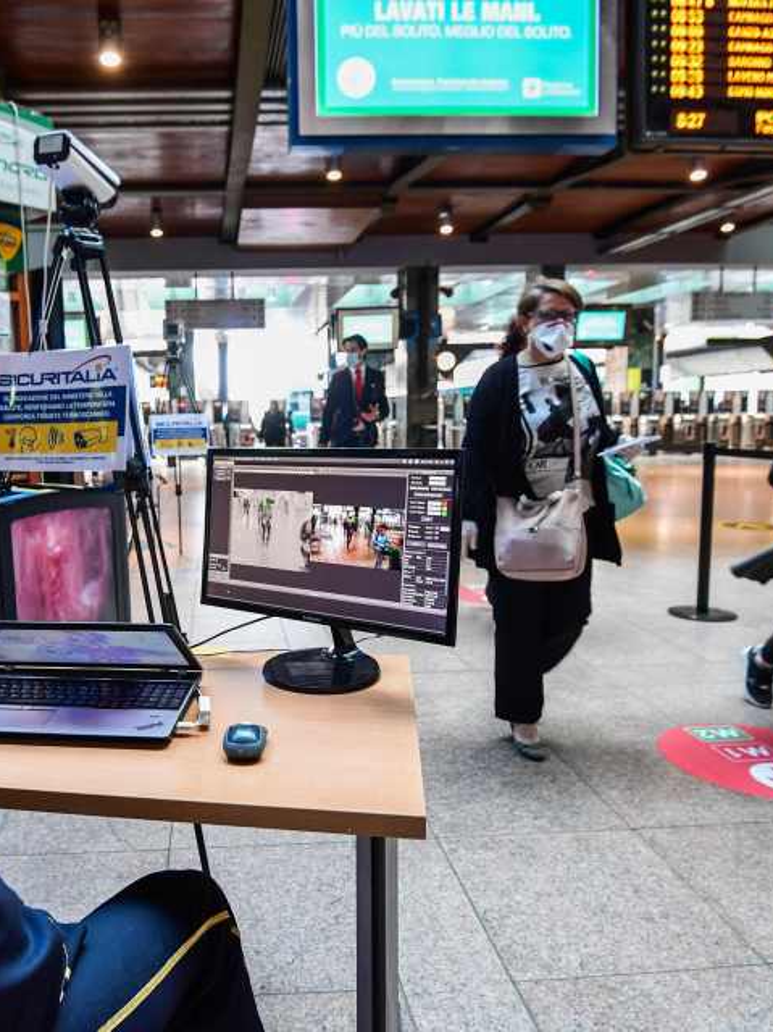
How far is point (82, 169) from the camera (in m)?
2.289
